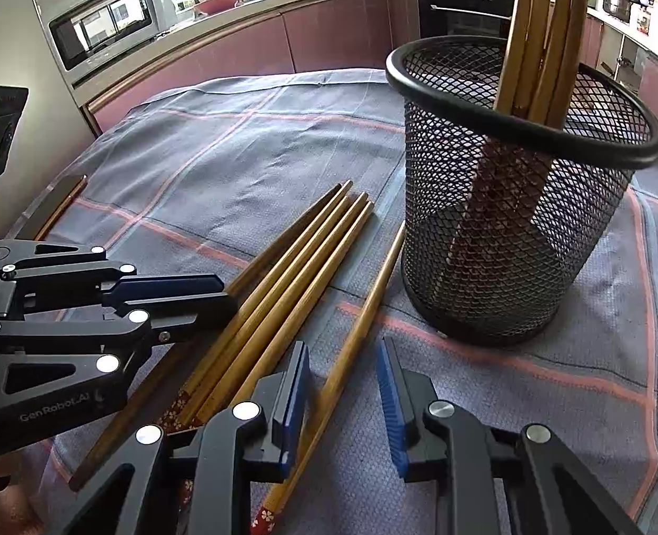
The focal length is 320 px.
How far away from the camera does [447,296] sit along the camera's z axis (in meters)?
0.116

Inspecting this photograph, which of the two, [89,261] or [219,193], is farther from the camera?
[219,193]

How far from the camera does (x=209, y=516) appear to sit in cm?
4.5

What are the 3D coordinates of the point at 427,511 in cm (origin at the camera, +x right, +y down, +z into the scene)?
(3.3, 8.5, 8.5)

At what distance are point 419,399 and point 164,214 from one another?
20.8cm

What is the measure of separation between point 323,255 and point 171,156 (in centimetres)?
20.7

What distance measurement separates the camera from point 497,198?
0.071 m

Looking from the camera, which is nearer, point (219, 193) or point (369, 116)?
point (219, 193)

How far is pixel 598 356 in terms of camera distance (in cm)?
10.1

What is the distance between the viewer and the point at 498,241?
82 mm

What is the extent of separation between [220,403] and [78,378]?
2.47 inches

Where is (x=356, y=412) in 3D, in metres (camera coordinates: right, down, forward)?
(0.010, 0.055, 0.115)

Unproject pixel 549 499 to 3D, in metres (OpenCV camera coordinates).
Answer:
(0.044, 0.047, 0.040)

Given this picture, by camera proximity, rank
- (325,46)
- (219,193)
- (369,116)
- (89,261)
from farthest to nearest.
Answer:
(325,46), (369,116), (219,193), (89,261)

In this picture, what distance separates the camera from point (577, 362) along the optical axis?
10.3cm

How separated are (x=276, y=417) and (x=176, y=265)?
5.22 inches

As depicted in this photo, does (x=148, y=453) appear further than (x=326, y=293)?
No

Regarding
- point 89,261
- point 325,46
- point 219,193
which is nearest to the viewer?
point 89,261

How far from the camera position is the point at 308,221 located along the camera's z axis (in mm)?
179

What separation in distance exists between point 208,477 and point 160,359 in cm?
9.7

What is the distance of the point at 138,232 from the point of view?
8.06 inches

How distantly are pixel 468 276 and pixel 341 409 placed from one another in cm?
6.8

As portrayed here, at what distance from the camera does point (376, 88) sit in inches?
10.45
